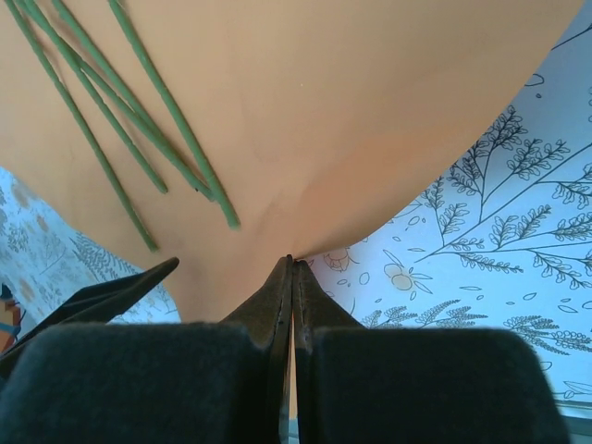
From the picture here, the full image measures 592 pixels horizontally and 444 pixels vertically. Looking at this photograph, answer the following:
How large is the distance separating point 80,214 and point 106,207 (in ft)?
0.156

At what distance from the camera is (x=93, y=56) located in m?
0.220

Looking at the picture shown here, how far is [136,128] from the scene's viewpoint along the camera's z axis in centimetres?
23.7

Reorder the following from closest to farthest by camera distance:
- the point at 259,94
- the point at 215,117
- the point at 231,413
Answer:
the point at 231,413 < the point at 259,94 < the point at 215,117

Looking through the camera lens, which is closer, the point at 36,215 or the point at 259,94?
the point at 259,94

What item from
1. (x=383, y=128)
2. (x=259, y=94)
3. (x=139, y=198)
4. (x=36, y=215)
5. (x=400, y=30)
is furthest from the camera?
(x=36, y=215)

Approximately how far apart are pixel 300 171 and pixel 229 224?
7.0 cm

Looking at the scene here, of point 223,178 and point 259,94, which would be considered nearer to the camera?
point 259,94

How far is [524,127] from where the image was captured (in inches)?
5.13

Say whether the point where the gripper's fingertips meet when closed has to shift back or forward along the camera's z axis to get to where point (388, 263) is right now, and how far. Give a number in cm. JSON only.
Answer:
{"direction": "forward", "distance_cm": 4.0}

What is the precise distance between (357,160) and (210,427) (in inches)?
5.82

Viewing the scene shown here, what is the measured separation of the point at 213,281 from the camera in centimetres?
27.4

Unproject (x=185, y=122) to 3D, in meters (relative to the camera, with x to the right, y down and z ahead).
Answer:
(-0.065, -0.057, 0.210)

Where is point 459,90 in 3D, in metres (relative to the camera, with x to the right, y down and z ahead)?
(0.059, -0.048, 0.132)

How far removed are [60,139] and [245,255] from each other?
189 millimetres

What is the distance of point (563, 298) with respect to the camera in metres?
0.152

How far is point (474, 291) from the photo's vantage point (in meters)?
0.172

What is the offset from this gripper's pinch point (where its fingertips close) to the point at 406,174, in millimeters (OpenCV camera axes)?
(47, -39, 3)

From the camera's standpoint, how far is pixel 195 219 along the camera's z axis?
0.825ft

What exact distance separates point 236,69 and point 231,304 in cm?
17.1

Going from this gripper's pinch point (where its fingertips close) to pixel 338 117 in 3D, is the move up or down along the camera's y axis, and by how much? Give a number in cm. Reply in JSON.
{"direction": "up", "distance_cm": 6.5}

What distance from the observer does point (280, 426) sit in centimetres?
7.4

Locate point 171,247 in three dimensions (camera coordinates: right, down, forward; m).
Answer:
(-0.098, 0.021, 0.281)

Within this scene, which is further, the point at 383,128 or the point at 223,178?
the point at 223,178

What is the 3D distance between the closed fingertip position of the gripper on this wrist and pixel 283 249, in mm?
69

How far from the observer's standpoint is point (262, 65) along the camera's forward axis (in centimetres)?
16.8

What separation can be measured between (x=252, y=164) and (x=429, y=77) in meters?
0.101
